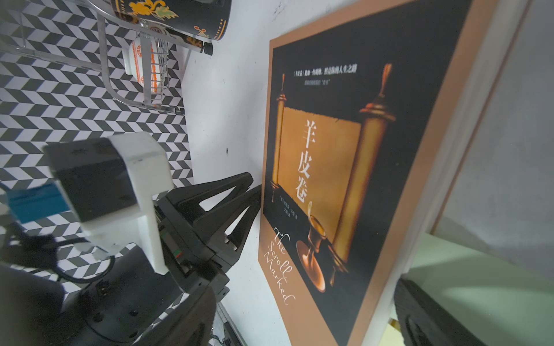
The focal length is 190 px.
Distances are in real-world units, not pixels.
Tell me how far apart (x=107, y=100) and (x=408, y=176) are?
66.5 cm

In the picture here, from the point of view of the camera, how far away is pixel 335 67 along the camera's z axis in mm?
98

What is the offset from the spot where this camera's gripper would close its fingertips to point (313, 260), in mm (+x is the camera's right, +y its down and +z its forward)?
(17, 0, 32)

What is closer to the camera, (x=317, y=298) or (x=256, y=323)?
(x=317, y=298)

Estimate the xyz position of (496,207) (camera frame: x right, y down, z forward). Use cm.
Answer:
(7.8, 1.0, 7.2)

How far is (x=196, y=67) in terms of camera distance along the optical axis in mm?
399

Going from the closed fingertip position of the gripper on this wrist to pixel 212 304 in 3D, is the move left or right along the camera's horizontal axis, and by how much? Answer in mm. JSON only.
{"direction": "left", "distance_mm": 37}

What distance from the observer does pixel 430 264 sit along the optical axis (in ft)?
0.274

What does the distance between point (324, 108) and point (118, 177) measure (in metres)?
0.117

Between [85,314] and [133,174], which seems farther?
[85,314]

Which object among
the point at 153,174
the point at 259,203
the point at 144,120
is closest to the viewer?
the point at 153,174

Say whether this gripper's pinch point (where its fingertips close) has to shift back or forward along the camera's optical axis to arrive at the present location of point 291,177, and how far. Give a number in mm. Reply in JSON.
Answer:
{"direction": "forward", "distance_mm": 50}

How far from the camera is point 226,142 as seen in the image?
11.96 inches

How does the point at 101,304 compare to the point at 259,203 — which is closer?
the point at 101,304

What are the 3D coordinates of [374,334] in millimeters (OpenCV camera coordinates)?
(36, 60, 79)

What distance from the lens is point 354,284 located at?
0.099 metres

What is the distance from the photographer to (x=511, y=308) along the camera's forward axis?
6.8 cm

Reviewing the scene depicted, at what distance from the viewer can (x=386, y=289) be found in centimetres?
8.5

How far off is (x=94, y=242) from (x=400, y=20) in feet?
0.603

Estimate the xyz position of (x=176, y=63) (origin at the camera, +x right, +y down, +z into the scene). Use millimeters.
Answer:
(-310, -303, 547)

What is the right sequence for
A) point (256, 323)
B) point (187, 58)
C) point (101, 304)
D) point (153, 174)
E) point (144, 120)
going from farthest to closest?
point (144, 120), point (187, 58), point (256, 323), point (101, 304), point (153, 174)

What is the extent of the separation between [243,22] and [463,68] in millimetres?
220

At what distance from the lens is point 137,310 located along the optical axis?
14.5 cm

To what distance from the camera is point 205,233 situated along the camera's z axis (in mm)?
158

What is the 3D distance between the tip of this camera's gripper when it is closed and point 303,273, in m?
0.047

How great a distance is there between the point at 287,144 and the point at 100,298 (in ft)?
0.558

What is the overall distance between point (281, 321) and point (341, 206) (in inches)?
7.20
